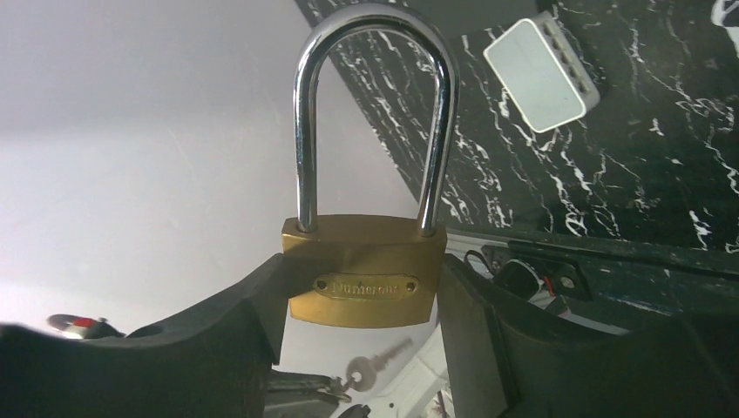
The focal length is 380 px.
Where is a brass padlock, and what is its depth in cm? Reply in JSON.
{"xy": [368, 257], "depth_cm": 13.0}
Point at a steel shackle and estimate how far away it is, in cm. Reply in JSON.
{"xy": [362, 17], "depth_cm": 9.6}
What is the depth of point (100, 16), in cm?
63.6
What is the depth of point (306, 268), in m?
0.13
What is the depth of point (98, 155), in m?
0.65
